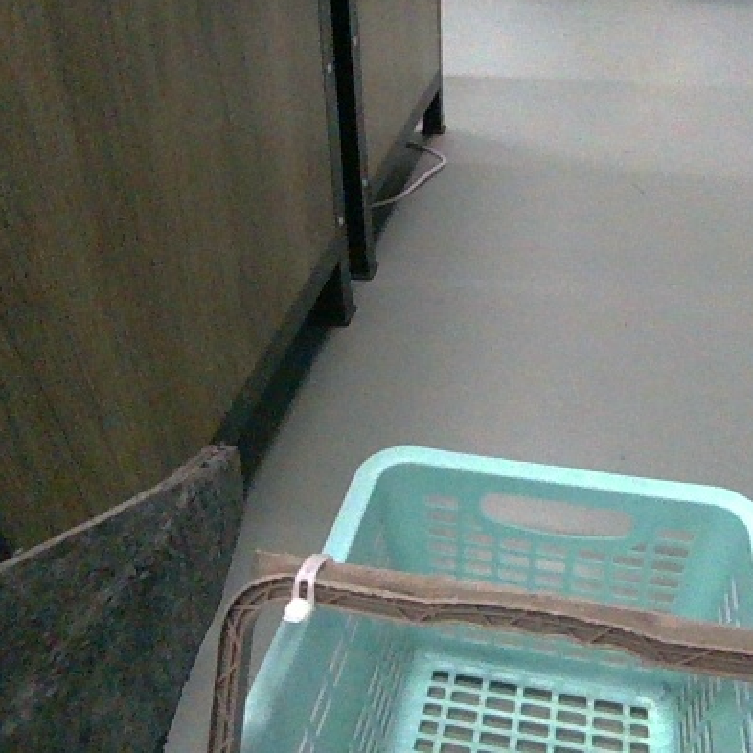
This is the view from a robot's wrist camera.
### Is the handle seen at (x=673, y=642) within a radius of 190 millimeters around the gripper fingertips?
no

